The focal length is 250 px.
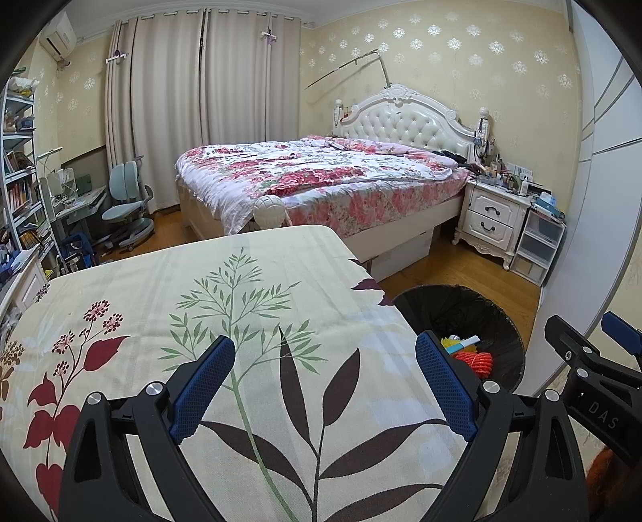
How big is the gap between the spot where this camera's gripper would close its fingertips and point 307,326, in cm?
14.9

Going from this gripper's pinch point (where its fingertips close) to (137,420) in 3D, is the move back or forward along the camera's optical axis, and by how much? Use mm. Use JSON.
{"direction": "back", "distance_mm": 82}

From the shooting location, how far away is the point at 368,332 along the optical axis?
0.895 ft

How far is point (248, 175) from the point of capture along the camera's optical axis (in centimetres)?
88.8

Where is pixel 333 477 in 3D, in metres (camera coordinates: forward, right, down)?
(0.138, 0.009, 0.158)

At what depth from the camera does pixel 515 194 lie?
135.6 centimetres

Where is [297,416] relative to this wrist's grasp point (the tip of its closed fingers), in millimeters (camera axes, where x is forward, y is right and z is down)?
(54, -21, 91)

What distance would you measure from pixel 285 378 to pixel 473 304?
15.98 inches

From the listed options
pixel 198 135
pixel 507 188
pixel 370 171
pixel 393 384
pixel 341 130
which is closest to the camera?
pixel 393 384

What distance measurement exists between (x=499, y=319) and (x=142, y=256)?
2.375 ft

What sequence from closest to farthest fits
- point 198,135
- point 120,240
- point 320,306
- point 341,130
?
point 320,306 < point 120,240 < point 198,135 < point 341,130

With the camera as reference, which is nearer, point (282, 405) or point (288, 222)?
point (282, 405)

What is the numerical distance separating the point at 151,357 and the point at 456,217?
213.5cm

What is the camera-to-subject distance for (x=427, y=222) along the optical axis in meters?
1.406

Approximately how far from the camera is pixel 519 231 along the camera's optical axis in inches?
53.38

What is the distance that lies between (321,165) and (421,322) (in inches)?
34.60

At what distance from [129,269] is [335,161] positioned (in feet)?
3.523

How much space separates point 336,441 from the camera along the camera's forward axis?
0.544 feet

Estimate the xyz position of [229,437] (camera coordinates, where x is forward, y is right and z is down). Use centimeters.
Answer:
(16.0, -7.8, 14.0)

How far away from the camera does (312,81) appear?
8.998 feet

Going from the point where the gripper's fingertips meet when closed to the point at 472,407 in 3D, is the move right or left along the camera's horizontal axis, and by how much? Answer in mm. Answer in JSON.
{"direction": "right", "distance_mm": 50}

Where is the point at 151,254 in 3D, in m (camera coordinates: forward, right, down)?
(0.413, -0.347, -0.031)

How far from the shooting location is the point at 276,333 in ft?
0.871

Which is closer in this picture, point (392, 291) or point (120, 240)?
point (392, 291)

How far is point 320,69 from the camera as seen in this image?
259.7 centimetres

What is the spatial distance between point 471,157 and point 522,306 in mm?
1329

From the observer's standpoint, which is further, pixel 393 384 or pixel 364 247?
pixel 364 247
